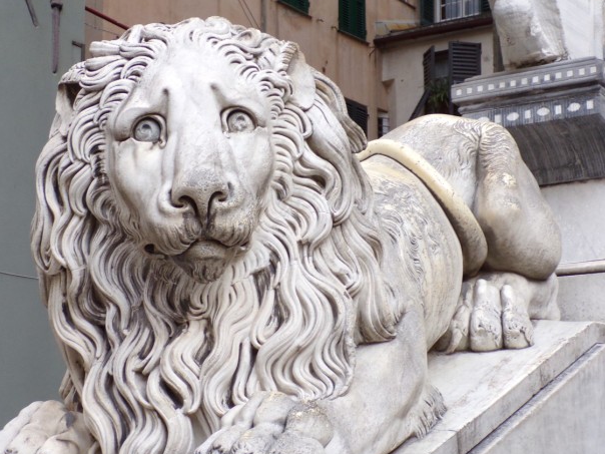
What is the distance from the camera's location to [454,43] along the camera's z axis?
39.0 metres

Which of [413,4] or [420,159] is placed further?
[413,4]

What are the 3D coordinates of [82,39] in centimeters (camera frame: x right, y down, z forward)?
(-218, -186, 2132)

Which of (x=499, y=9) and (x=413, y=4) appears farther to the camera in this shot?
(x=413, y=4)

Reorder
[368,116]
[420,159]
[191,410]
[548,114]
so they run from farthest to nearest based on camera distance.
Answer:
[368,116] > [548,114] > [420,159] > [191,410]

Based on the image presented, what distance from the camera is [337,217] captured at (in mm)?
5738

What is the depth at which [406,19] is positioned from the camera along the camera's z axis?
43307 mm

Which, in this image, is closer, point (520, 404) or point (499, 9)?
point (520, 404)

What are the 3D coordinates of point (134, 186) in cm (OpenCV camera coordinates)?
(-40, -10, 517)

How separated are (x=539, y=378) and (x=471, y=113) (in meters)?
4.49

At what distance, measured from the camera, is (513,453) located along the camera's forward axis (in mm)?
6499

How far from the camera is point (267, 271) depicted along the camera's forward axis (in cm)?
558

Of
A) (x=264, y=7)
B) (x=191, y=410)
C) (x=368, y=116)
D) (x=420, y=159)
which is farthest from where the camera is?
(x=368, y=116)

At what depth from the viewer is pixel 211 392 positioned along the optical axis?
5392 millimetres

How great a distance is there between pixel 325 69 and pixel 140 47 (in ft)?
102

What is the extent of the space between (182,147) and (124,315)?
642 millimetres

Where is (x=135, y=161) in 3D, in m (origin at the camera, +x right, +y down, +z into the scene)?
(-0.40, -0.16, 5.21)

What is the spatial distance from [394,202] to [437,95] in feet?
103

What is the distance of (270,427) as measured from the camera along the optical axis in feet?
16.9

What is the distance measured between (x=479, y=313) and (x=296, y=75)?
1.97m

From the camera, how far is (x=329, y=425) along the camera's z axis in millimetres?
5203

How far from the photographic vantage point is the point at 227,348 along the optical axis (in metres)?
5.46

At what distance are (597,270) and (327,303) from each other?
165 inches
